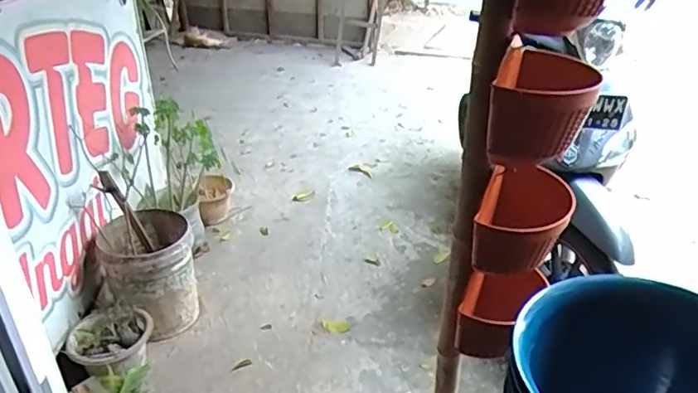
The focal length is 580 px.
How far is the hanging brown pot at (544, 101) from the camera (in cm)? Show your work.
Endpoints: (558, 53), (512, 167)
True size ≈ 16.7 cm
Apparent size = √((558 − 512)² + (167 − 53)²) = 123 px
Depth = focal length × true size ÷ apparent size = 580 × 16.7 ÷ 123 = 78.7 cm
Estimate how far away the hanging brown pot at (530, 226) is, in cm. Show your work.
Endpoints: (524, 166), (524, 271)
True size ≈ 15.9 cm
Apparent size = 271 − 166 = 105 px
Depth = focal length × true size ÷ apparent size = 580 × 15.9 ÷ 105 = 87.8 cm
